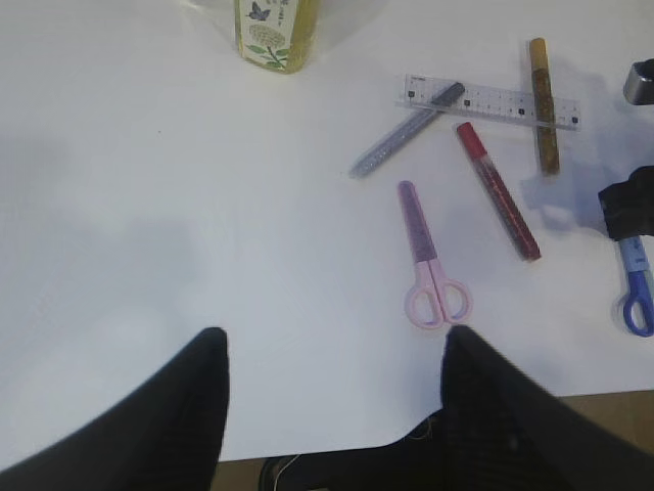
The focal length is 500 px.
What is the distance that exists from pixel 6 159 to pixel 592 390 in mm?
490

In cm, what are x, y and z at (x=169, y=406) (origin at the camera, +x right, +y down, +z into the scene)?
(-2.6, 2.9, 8.3)

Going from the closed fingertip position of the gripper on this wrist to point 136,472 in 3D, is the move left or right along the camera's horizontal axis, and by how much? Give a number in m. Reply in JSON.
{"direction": "left", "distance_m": 0.027}

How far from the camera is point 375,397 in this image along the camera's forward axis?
0.381m

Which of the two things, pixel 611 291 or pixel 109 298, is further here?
pixel 611 291

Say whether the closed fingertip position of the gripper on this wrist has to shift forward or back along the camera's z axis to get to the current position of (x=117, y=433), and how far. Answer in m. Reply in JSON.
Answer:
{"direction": "back", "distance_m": 0.045}

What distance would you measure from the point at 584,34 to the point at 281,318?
39.0 cm

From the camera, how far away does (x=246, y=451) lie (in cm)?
36.1

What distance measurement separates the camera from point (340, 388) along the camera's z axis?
0.379m

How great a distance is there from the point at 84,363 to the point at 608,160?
0.463m

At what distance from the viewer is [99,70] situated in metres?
0.407

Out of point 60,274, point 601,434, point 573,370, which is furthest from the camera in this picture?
point 573,370

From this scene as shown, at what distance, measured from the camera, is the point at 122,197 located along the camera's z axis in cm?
38.7

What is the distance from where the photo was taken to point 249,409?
0.367 metres

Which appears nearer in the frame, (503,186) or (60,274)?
(60,274)

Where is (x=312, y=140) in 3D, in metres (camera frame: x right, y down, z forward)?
(-0.013, -0.074, 0.420)

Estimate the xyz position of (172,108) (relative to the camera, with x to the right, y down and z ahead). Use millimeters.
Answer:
(-126, -97, 409)

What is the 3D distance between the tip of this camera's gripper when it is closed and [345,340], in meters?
0.273

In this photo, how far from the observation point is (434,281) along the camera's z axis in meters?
0.405

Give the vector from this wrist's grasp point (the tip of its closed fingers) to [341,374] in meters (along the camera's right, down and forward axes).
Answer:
(0.009, 0.079, 0.261)

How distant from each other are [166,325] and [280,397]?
0.326ft

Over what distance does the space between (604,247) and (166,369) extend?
434 millimetres

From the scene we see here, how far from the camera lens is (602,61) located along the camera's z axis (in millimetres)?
479

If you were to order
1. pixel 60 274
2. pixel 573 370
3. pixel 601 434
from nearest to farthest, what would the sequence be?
pixel 601 434 → pixel 60 274 → pixel 573 370

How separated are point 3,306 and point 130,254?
9.1 centimetres

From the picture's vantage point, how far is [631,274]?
431mm
